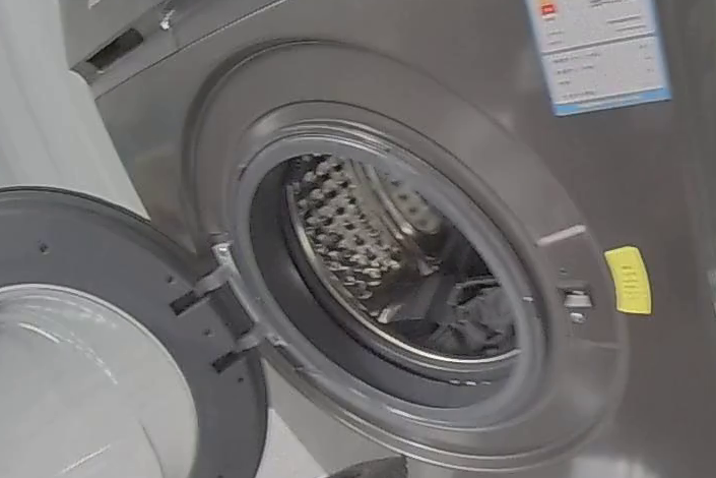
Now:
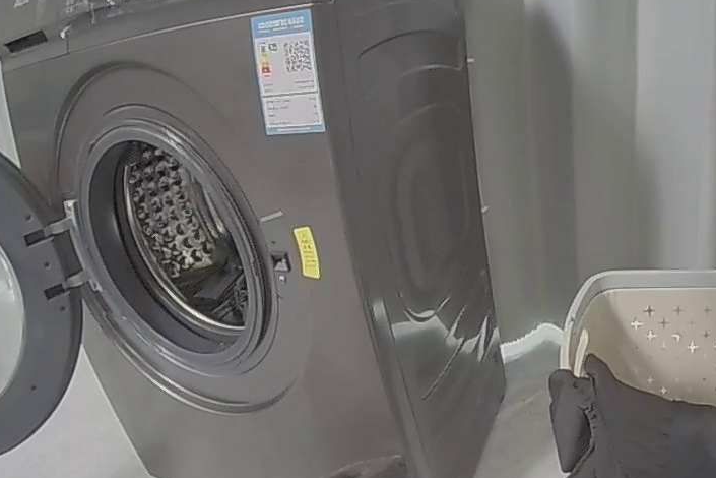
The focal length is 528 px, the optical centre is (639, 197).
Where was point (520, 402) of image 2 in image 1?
out of view
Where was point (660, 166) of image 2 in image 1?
out of view
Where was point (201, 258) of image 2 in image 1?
[390, 265]
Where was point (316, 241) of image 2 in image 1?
[646, 264]
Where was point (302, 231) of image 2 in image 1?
[621, 253]
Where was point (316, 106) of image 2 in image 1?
[651, 58]
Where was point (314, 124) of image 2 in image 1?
[648, 88]
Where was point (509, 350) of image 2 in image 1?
out of view
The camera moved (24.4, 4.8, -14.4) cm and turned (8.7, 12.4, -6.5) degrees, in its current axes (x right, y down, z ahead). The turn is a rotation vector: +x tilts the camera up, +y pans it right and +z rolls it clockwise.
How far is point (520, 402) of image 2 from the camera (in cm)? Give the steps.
Same point in image 1: out of view, so can't triangulate
Estimated depth ≈ 97.1 cm
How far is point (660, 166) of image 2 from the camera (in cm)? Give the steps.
Same point in image 1: out of view, so can't triangulate
Estimated depth ≈ 105.8 cm
